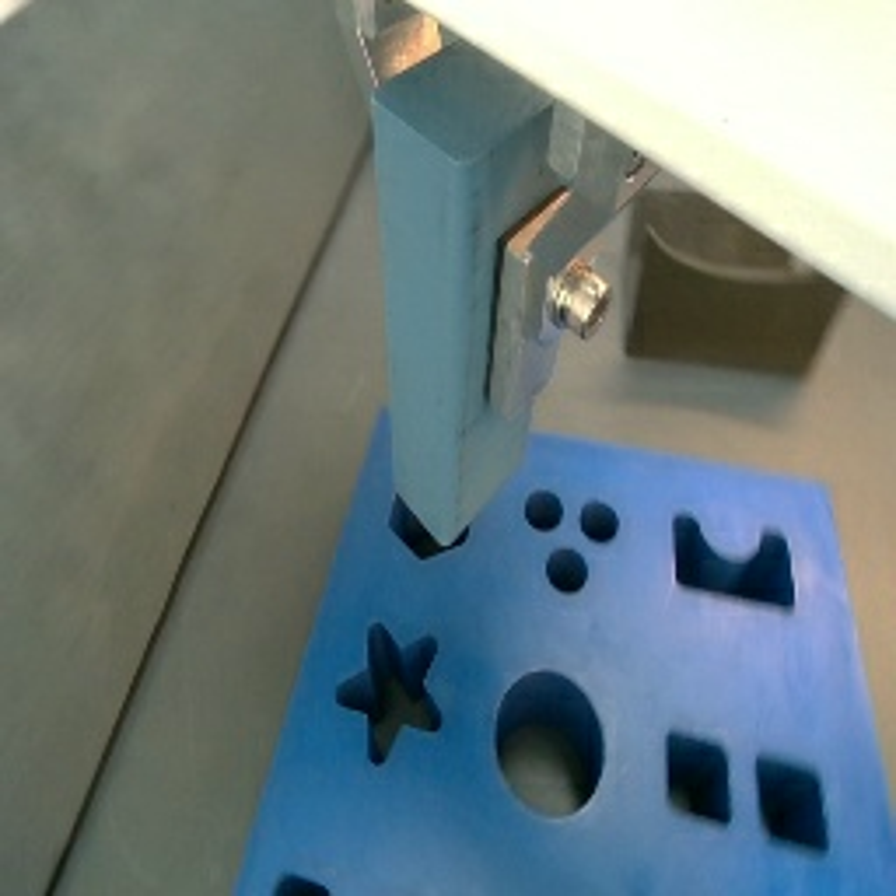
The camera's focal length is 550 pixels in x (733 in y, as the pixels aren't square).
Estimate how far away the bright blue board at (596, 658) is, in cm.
23.0
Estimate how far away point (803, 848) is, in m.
0.204
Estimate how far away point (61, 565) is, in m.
0.274
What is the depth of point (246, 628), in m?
0.304
